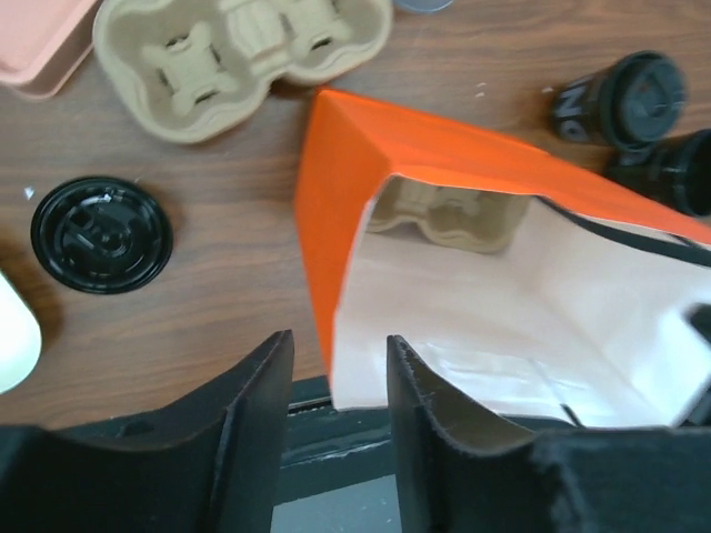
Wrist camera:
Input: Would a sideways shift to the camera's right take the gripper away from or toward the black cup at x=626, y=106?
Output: toward
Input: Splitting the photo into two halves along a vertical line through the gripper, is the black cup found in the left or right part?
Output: right
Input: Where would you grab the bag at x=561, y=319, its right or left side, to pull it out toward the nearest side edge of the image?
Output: right
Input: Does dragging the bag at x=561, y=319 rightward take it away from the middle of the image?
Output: yes
